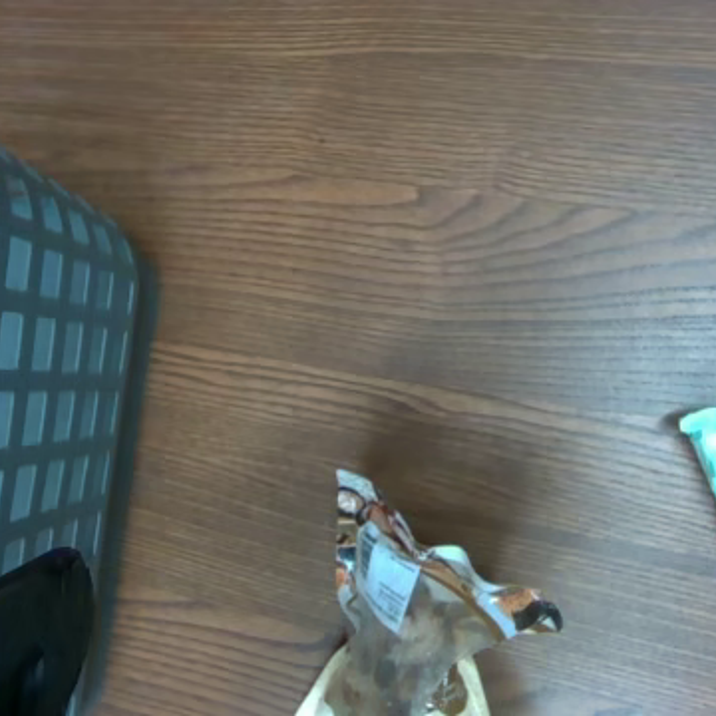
- the brown packet near (426, 613) gripper-relative location (centimeters): 0.2 right / 16.5 down / 14.7 forward
